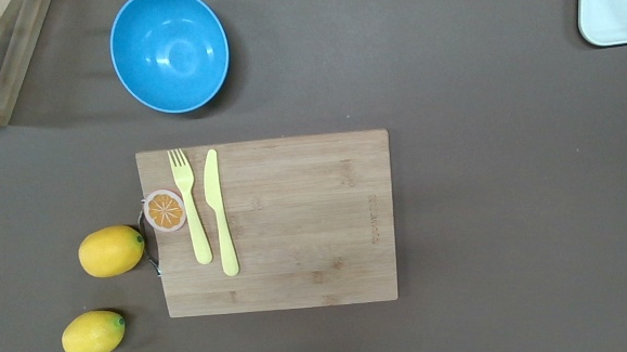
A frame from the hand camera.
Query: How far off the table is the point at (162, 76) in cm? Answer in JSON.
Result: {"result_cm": 1.8}
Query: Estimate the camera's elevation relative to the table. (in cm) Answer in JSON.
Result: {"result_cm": 55.8}
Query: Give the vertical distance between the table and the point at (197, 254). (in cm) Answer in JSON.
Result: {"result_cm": 1.8}
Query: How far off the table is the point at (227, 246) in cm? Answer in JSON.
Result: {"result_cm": 1.7}
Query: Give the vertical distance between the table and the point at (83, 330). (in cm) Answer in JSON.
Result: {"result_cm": 5.0}
